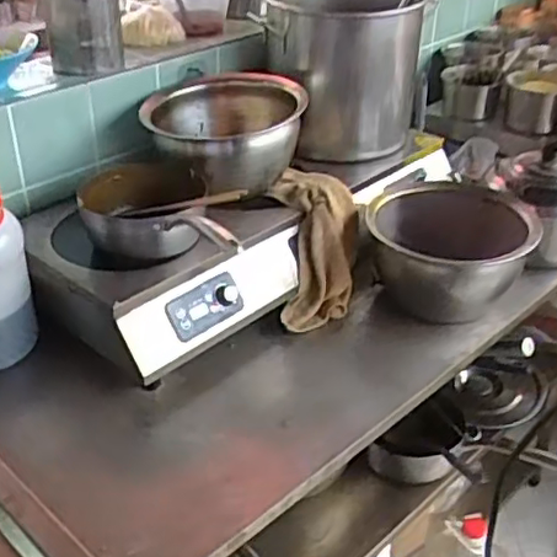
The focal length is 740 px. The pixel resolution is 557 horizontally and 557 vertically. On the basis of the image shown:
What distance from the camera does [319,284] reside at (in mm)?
1238

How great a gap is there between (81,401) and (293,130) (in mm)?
530

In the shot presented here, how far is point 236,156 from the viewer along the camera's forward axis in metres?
1.200

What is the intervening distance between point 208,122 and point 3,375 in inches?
22.63

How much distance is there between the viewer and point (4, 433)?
109.8 cm

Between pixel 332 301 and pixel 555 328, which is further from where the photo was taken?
pixel 555 328

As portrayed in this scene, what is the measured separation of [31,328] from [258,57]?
0.641 metres

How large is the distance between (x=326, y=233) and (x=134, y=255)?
0.313 meters

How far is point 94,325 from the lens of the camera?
110.0cm

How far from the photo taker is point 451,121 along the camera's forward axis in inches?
65.04

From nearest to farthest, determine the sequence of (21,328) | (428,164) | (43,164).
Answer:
1. (21,328)
2. (43,164)
3. (428,164)

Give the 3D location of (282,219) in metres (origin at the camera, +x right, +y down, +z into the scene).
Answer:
(0.006, -0.099, 1.250)

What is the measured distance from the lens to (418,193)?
130.9 centimetres

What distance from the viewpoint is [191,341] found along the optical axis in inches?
43.90

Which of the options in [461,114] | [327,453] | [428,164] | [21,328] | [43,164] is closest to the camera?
[327,453]

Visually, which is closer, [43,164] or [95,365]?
[95,365]

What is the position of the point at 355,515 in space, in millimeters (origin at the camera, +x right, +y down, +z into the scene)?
(137, 419, 1311)

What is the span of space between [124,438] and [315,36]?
28.08 inches

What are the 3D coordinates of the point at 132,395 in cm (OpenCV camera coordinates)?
(-21.5, 17.2, 108.6)

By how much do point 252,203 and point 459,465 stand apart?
1.883 feet

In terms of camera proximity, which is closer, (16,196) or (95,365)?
(95,365)

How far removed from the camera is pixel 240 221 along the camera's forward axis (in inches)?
47.24

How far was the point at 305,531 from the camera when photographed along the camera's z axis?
1285 millimetres
